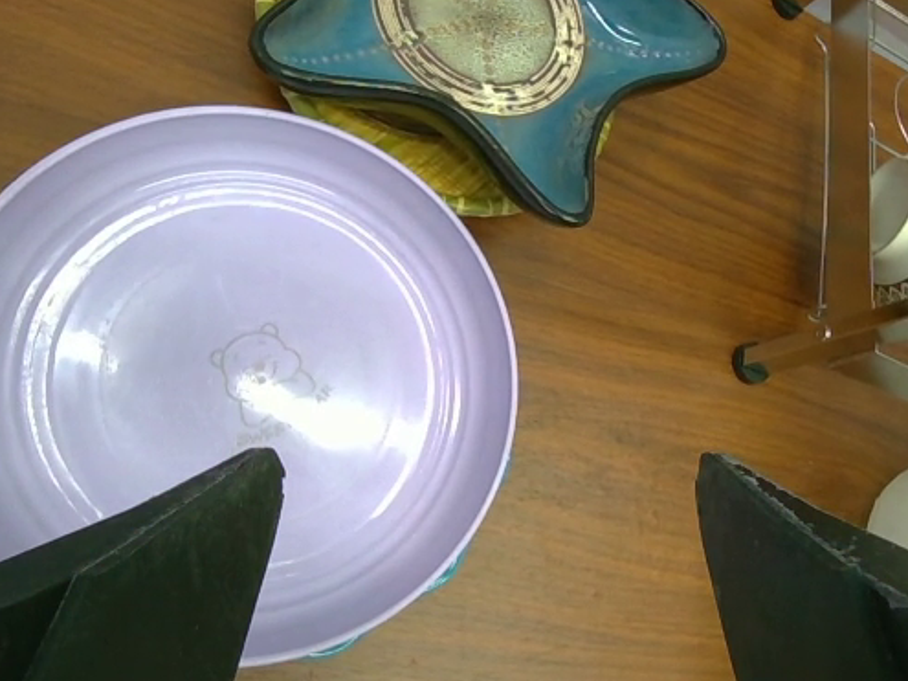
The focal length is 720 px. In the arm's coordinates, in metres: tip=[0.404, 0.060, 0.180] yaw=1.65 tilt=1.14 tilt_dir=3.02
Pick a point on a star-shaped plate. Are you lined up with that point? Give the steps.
Star-shaped plate: pixel (509, 21)
Where the gripper would land if lowered straight down: (349, 498)
Error right in the image ≈ 0.056 m
Error up in the image ≈ 0.219 m
Image right, in the arm's axes = (cos(yaw), sin(yaw)) = (cos(1.65), sin(1.65)) = (-0.079, 0.997)
Image up, in the arm's axes = (-sin(yaw), cos(yaw)) = (-0.997, -0.079)
Move = error right × image right + error up × image up = 0.056 × (-0.079, 0.997) + 0.219 × (-0.997, -0.079) = (-0.223, 0.039) m
New position = tip + move = (0.404, 0.060) + (-0.223, 0.039) = (0.181, 0.099) m
Distance to move = √((-0.223)² + 0.039²) = 0.226 m
Lined up (within 0.02 m)? 0.226 ≥ 0.02, so no
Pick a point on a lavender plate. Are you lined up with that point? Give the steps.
Lavender plate: pixel (208, 283)
Where the gripper would land if lowered straight down: (349, 498)
Error right in the image ≈ -0.059 m
Error up in the image ≈ 0.078 m
Image right, in the arm's axes = (cos(yaw), sin(yaw)) = (cos(1.65), sin(1.65)) = (-0.079, 0.997)
Image up, in the arm's axes = (-sin(yaw), cos(yaw)) = (-0.997, -0.079)
Move = error right × image right + error up × image up = -0.059 × (-0.079, 0.997) + 0.078 × (-0.997, -0.079) = (-0.073, -0.065) m
New position = tip + move = (0.404, 0.060) + (-0.073, -0.065) = (0.331, -0.005) m
Distance to move = √((-0.073)² + (-0.065)²) = 0.098 m
Lined up (within 0.02 m)? 0.098 ≥ 0.02, so no
